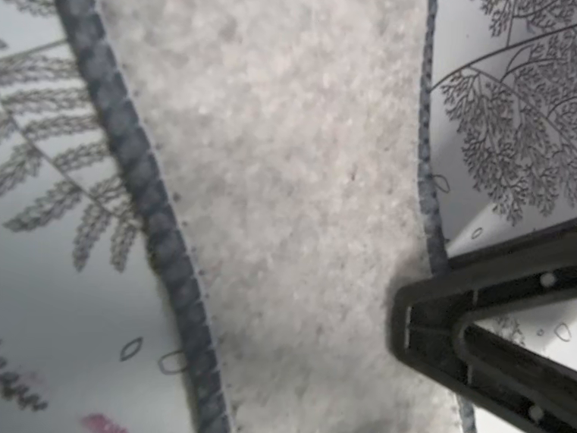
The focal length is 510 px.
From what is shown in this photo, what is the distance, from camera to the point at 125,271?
0.302 ft

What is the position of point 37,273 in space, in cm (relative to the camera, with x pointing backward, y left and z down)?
(-8.6, 3.9, 0.9)

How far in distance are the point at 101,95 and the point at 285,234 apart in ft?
0.135

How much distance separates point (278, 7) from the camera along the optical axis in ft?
0.348

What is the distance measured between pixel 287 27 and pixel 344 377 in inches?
2.82

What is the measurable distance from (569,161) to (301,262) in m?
0.101

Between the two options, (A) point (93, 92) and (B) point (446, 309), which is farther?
(B) point (446, 309)

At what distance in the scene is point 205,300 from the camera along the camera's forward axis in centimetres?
9.9

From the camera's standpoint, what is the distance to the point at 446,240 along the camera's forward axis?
128 millimetres

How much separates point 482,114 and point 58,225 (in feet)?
0.346

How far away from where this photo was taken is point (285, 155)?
0.350 ft

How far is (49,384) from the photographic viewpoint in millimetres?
87

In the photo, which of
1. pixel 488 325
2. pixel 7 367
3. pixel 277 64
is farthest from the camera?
pixel 488 325

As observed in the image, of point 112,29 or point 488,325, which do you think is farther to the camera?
point 488,325

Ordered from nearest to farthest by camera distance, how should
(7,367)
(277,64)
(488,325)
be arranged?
1. (7,367)
2. (277,64)
3. (488,325)

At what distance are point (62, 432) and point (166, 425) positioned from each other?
0.66 inches

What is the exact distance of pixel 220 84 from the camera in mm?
100

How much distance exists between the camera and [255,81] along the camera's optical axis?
10.4cm

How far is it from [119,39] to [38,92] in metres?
0.015

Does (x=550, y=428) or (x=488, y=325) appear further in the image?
(x=488, y=325)

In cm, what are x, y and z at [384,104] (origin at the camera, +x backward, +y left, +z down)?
(-11.9, -2.3, -2.5)

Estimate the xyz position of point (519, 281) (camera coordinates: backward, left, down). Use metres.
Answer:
(-0.104, -0.050, 0.013)

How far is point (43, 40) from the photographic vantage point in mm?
87
